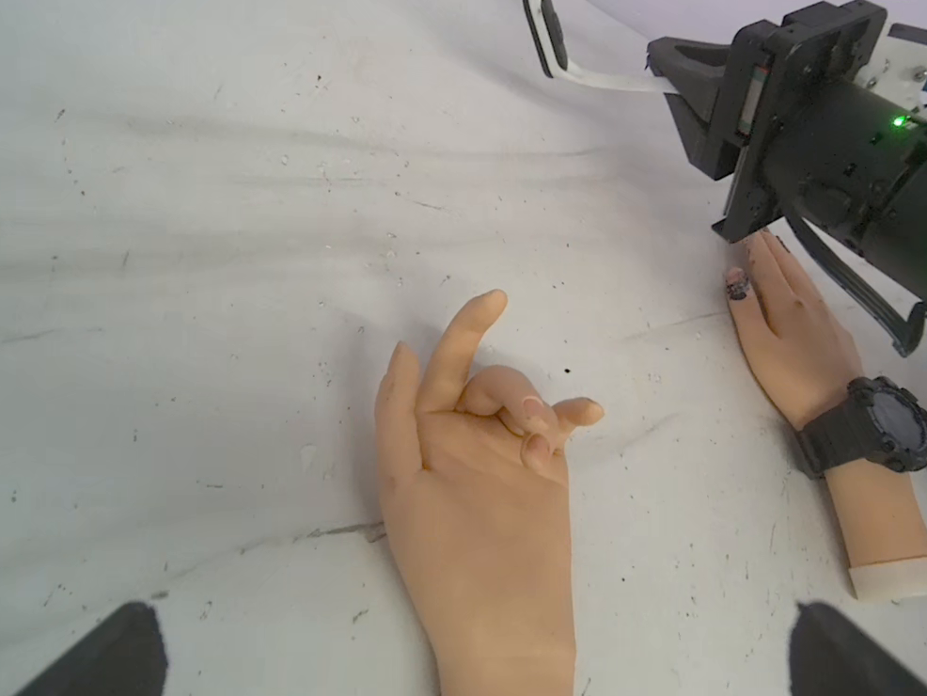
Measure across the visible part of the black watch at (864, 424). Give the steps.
Physical size ≈ 4.5 cm
Edges: (862, 377), (867, 459)
Size in pixels = √((867 - 862)² + (459 - 377)²) = 82 px
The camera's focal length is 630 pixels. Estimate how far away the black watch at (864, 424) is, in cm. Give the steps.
Depth = focal length · physical size / size in pixels = 630 · 4.5 / 82 = 34.6 cm
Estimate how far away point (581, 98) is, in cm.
47.4
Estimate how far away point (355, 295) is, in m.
0.307
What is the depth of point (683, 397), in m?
0.381
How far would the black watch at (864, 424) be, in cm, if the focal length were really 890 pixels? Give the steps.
Depth = focal length · physical size / size in pixels = 890 · 4.5 / 82 = 48.8 cm
